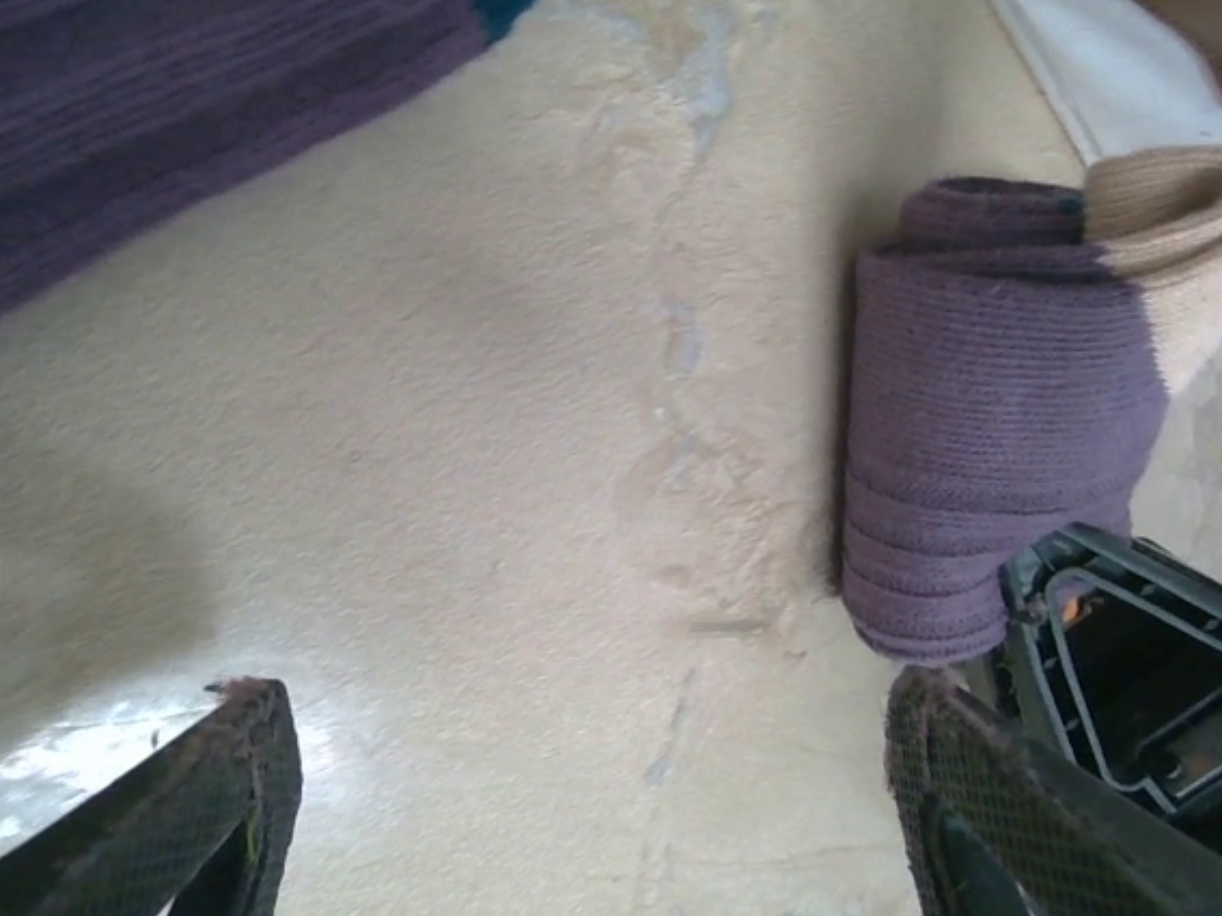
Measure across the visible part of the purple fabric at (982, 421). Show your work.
Actual size ≈ 5.9 cm
Edge pixels: (849, 415), (1159, 431)
Size in the image = √((1159 − 849)² + (431 − 415)²) = 310 px
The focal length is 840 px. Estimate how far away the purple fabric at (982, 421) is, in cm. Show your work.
Distance from the camera = focal length × actual size ÷ size in the image = 840 × 5.9 ÷ 310 = 16.0 cm
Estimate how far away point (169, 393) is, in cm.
9.8
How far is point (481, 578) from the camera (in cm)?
13.3
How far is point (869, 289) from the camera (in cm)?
16.5
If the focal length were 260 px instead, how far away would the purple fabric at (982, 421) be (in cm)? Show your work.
Distance from the camera = focal length × actual size ÷ size in the image = 260 × 5.9 ÷ 310 = 4.9 cm
